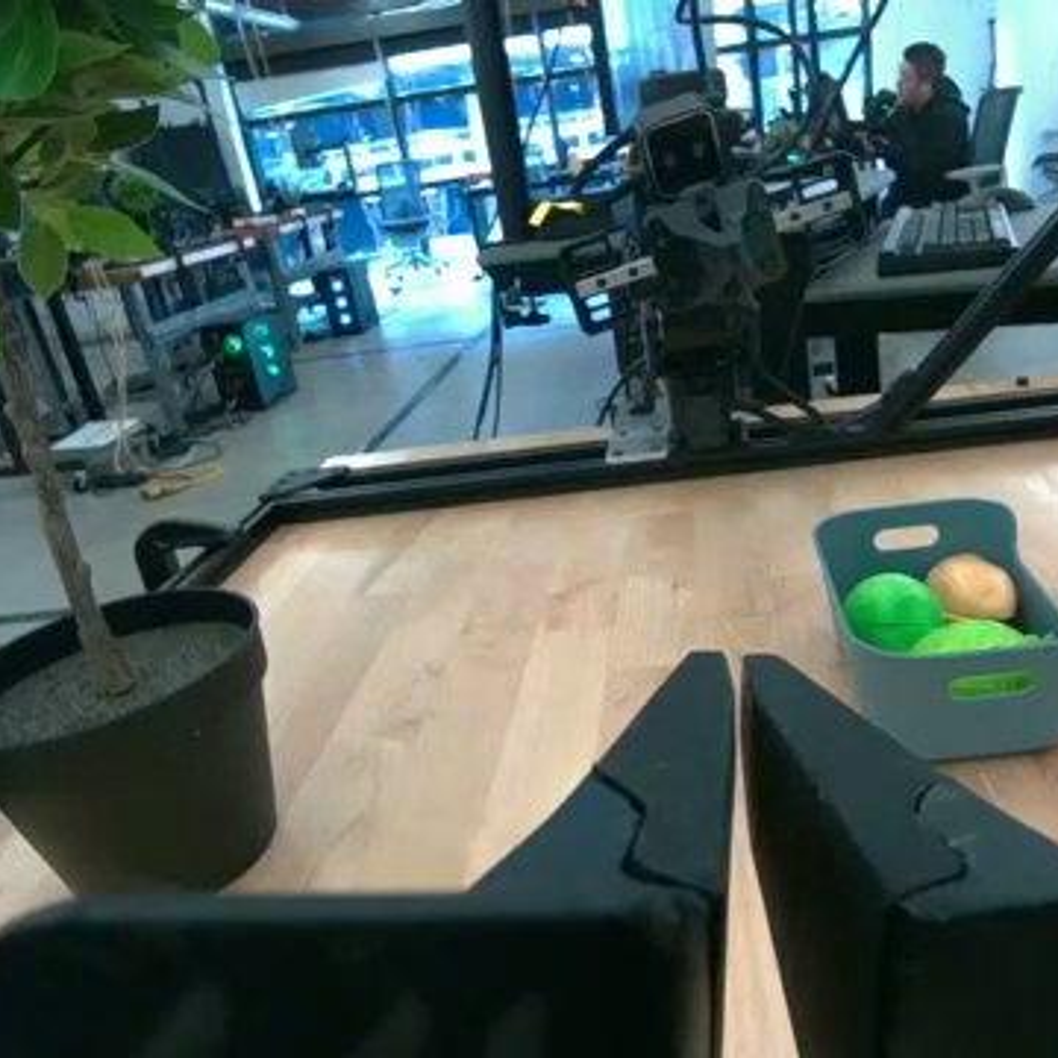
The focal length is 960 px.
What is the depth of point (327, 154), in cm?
435.3
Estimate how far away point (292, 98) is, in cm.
427.2
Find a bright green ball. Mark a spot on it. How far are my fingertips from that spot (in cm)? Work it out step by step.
Where the fingertips would meet: pixel (742, 705), depth: about 11.0 cm
Bright green ball: pixel (891, 606), depth: about 41.6 cm
Forward = object depth - fingertip depth = 41.6 - 11.0 = 30.6 cm
Right of the fingertips: about 9.4 cm
Down from the fingertips: about 1.1 cm
Straight-line distance = sqrt(forward^2 + right^2 + down^2) = sqrt(30.6^2 + 9.4^2 + 1.1^2) = 32.0 cm
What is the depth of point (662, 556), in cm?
61.9
